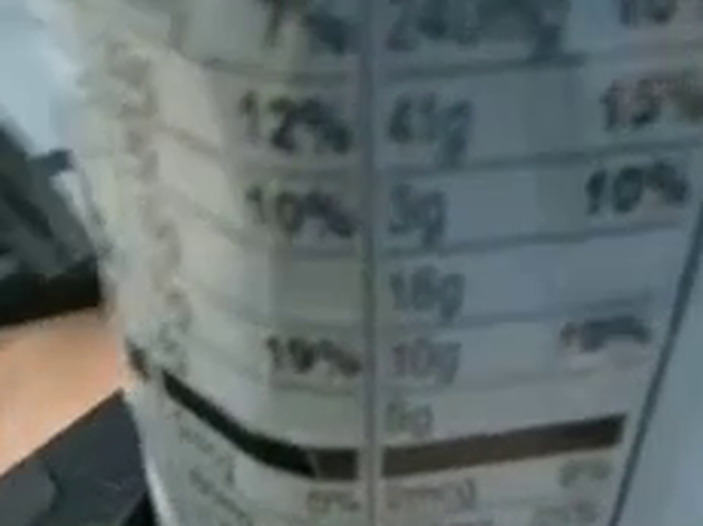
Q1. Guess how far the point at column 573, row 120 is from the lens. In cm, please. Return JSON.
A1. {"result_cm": 4.7}

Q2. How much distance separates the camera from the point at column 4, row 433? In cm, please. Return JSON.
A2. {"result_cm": 24.0}

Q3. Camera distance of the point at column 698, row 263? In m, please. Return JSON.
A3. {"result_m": 0.054}

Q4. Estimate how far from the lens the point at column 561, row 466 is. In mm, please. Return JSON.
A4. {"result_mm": 60}

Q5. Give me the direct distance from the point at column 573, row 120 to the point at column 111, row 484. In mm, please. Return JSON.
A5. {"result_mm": 43}

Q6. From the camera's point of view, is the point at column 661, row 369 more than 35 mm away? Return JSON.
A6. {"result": true}

